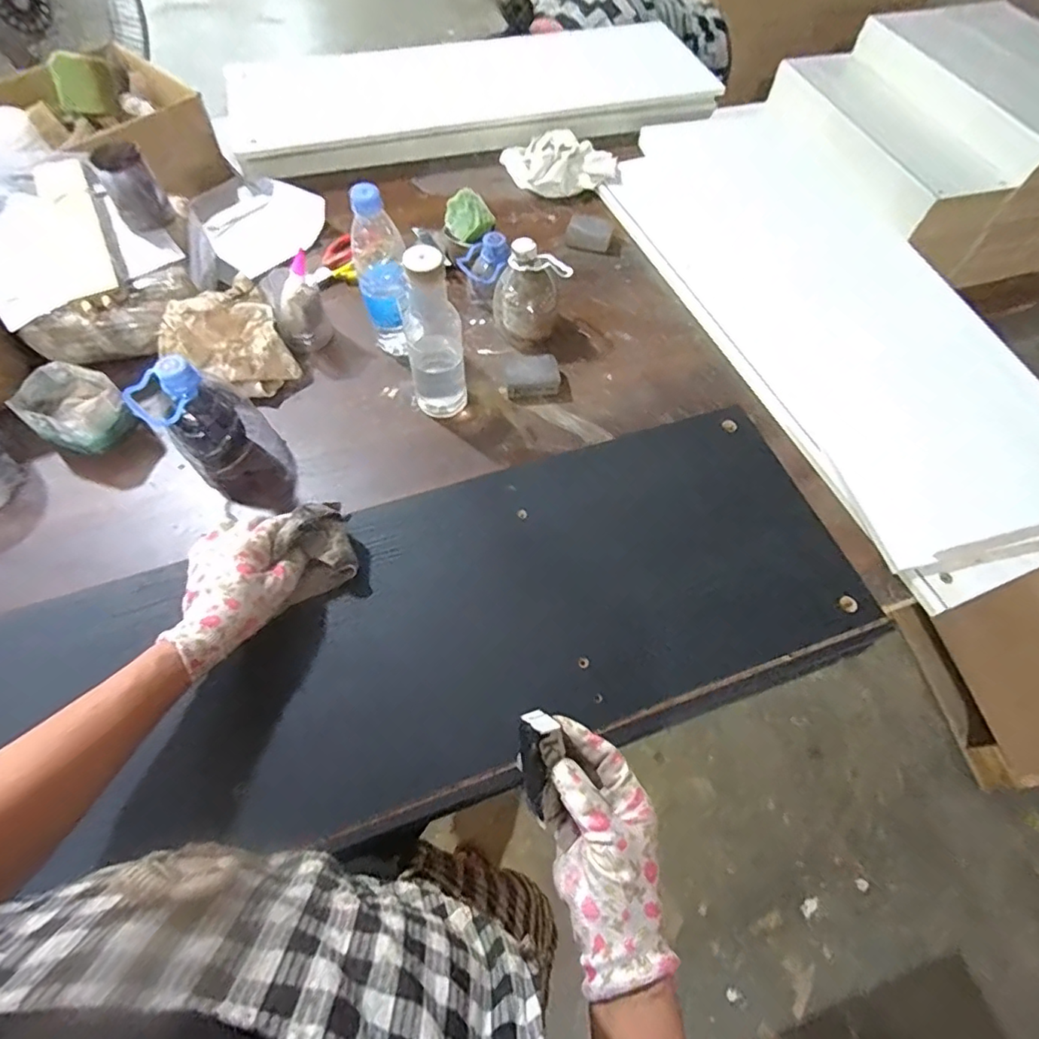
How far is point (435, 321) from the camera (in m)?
0.596
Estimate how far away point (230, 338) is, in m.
0.660
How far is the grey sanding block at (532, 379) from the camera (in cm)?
72.9
